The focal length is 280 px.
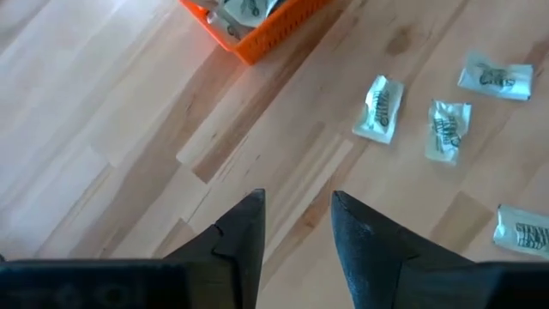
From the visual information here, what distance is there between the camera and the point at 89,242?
272 millimetres

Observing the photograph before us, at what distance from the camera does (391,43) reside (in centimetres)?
26.9

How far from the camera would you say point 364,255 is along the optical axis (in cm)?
7.5

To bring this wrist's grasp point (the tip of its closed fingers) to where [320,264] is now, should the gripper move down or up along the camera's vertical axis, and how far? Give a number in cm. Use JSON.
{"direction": "down", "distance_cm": 7.4}

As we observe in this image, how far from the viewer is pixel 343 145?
0.256 m

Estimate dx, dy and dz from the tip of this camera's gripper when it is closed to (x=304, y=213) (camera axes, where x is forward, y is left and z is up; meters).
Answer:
(0.139, -0.015, -0.031)

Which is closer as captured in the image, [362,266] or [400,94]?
[362,266]

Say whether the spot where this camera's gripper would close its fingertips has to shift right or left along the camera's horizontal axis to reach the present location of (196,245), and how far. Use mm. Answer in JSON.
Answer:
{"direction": "left", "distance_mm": 29}

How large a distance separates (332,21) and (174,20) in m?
0.174

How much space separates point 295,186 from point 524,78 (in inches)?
8.68

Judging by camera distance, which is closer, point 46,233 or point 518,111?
point 518,111

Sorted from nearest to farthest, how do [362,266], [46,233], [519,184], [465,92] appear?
[362,266]
[519,184]
[465,92]
[46,233]

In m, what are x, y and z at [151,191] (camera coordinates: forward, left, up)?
(0.273, 0.124, -0.035)

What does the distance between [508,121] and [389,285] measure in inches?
10.10

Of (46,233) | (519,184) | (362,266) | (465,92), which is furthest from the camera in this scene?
(46,233)

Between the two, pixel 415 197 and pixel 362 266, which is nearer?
pixel 362 266

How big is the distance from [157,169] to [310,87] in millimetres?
173

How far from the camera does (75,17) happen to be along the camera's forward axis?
1.084 ft

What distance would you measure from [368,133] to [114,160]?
25.5 centimetres

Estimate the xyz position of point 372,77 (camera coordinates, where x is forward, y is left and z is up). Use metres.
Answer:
(0.265, -0.092, 0.076)

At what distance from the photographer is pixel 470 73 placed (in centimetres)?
25.2

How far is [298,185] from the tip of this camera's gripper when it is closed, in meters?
0.145

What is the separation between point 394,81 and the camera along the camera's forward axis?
260 millimetres

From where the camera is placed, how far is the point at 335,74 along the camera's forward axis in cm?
27.1

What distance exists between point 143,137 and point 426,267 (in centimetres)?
28.9

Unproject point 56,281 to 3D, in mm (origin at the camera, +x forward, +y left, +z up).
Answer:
(35, 28, -16)

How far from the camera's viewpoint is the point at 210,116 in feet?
0.921
